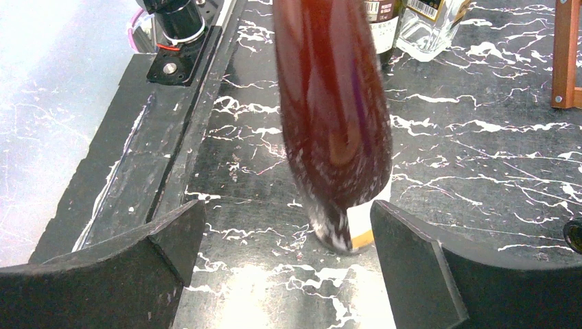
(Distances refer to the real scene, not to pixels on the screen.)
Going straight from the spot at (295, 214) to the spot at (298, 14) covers 22.7 cm.
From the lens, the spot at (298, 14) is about 13.3 cm away.
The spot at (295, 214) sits 32.6 cm from the camera.
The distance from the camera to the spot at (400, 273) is 10.9 cm.
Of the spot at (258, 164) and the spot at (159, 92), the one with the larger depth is the spot at (159, 92).
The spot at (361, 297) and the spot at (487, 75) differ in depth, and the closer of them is the spot at (361, 297).
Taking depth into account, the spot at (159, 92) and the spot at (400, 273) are 42.1 cm apart.
